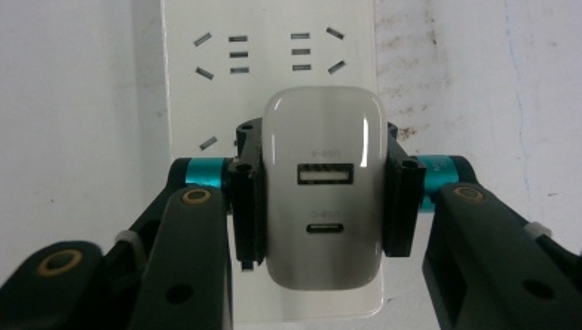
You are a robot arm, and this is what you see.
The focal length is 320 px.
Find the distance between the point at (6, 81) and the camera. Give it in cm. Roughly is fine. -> I'd say 16 centimeters.
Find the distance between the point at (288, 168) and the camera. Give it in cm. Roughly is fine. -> I'd say 9 centimeters.
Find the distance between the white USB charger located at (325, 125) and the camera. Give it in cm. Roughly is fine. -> I'd say 9 centimeters.
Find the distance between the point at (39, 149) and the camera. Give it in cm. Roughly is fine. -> I'd say 16 centimeters.
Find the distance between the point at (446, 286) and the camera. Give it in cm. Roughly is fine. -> I'd say 7 centimeters.
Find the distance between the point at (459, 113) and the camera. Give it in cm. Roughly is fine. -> I'd say 16 centimeters.
